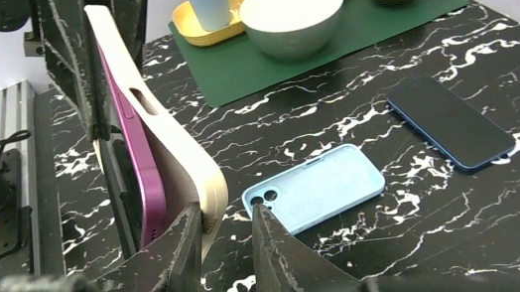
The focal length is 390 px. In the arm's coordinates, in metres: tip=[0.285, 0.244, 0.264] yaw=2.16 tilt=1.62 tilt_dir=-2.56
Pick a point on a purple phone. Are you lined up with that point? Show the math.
Purple phone: pixel (145, 167)
Spot straight below the gripper: (227, 211)
Error right in the image ≈ -0.022 m
Error up in the image ≈ 0.000 m
Image right, in the arm's axes = (cos(yaw), sin(yaw)) = (cos(2.16), sin(2.16)) = (-0.556, 0.831)
Image up, in the arm's axes = (-sin(yaw), cos(yaw)) = (-0.831, -0.556)
Move = error right × image right + error up × image up = -0.022 × (-0.556, 0.831) + 0.000 × (-0.831, -0.556) = (0.012, -0.018) m
Target = tip + move = (0.285, 0.244) + (0.012, -0.018) = (0.297, 0.226) m
Distance to move = √(0.012² + (-0.018)²) = 0.022 m
Lined up (within 0.02 m)? 0.022 ≥ 0.02, so no
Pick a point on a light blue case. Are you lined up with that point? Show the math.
Light blue case: pixel (315, 191)
Spot straight below the gripper: (227, 211)
Error right in the image ≈ 0.051 m
Error up in the image ≈ 0.190 m
Image right, in the arm's axes = (cos(yaw), sin(yaw)) = (cos(2.16), sin(2.16)) = (-0.556, 0.831)
Image up, in the arm's axes = (-sin(yaw), cos(yaw)) = (-0.831, -0.556)
Move = error right × image right + error up × image up = 0.051 × (-0.556, 0.831) + 0.190 × (-0.831, -0.556) = (-0.186, -0.063) m
Target = tip + move = (0.285, 0.244) + (-0.186, -0.063) = (0.099, 0.181) m
Distance to move = √((-0.186)² + (-0.063)²) = 0.196 m
Lined up (within 0.02 m)? 0.196 ≥ 0.02, so no
